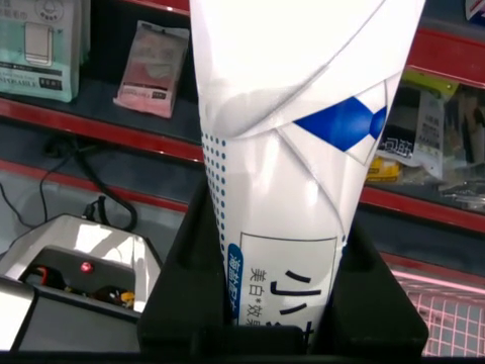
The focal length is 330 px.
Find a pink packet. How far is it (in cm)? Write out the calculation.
Location: (159, 49)
Edges: (127, 61), (179, 74)
Apparent size = √((179 - 127)² + (74 - 61)²) = 54 px
True size ≈ 11.7 cm
Distance = focal length · true size / apparent size = 330 · 11.7 / 54 = 71.5 cm
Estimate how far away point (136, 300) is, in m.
0.86
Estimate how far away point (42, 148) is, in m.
1.10
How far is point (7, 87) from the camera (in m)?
0.70
